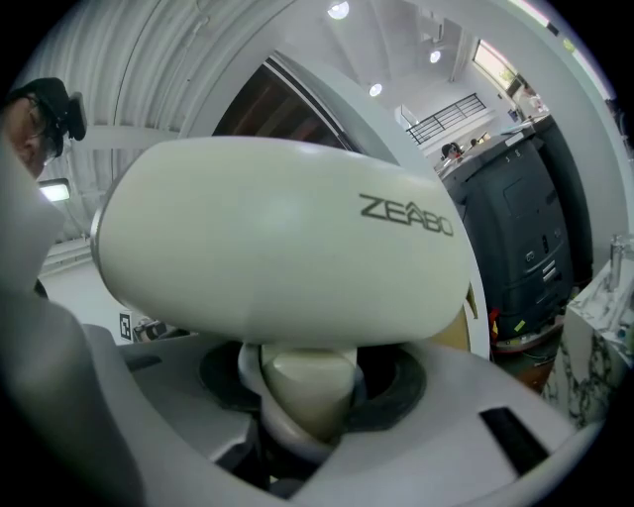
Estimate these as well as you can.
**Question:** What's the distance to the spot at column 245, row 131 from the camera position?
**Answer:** 1.175 metres

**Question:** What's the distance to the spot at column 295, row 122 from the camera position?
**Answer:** 1.216 metres

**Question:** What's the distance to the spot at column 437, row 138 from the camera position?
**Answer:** 3.810 metres

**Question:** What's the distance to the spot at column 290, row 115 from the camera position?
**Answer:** 1.110 metres

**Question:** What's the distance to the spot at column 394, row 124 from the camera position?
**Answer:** 0.404 metres

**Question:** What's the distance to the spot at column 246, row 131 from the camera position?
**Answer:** 1.179 metres

